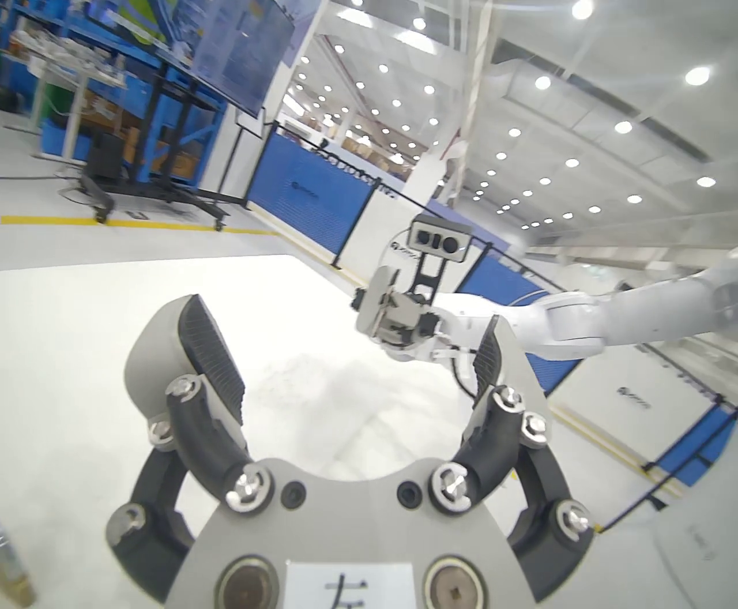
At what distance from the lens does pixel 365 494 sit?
6.2 centimetres

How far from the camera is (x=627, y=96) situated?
3.222 meters

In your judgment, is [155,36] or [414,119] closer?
[155,36]

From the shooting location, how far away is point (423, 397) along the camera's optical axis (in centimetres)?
54.2

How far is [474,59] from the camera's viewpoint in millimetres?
3938

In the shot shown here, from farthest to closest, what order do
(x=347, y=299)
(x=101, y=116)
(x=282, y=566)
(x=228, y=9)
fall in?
(x=101, y=116)
(x=228, y=9)
(x=347, y=299)
(x=282, y=566)

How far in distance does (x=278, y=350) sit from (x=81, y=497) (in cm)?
26.3

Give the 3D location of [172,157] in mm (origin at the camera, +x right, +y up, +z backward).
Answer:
(-1531, 1209, -2171)

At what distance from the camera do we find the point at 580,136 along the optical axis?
432.7 cm

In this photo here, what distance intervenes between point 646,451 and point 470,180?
591.5cm

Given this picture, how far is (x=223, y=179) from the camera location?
3.084 metres

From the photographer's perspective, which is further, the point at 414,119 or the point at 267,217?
the point at 414,119

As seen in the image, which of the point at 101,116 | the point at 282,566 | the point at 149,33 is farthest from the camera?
the point at 101,116

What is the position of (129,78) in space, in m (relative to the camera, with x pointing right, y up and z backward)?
(-1.858, 1.829, -2.025)

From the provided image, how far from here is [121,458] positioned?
0.668 ft

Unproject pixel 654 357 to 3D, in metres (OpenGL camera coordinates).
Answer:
(3.288, -0.593, -2.829)

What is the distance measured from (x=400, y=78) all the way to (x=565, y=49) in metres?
3.143

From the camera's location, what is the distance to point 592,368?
119.79 inches

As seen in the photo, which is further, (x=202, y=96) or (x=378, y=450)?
(x=202, y=96)

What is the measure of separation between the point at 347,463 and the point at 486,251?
321.4 centimetres

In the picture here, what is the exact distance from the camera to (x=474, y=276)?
3.196 meters

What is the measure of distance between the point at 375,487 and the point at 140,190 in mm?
2720

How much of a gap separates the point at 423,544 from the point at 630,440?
4.772 meters
